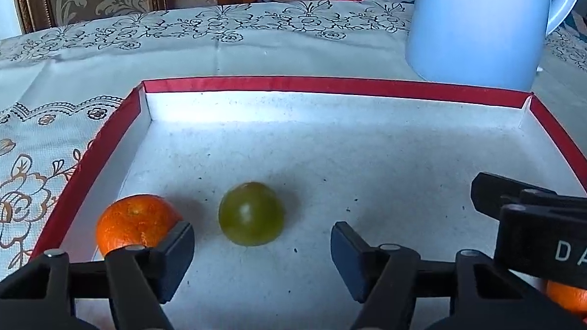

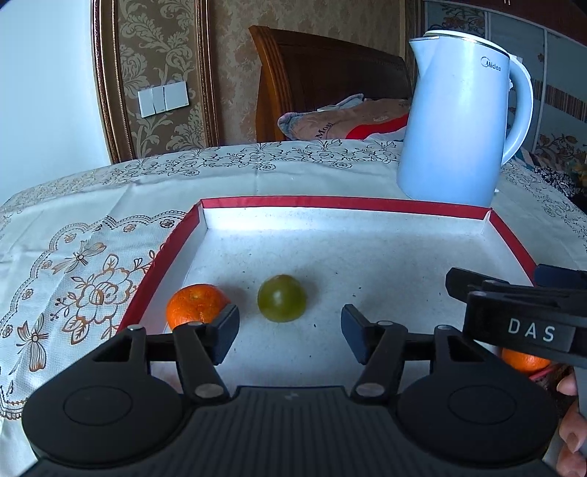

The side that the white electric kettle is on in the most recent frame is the right.
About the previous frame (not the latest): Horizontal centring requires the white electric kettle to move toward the left.
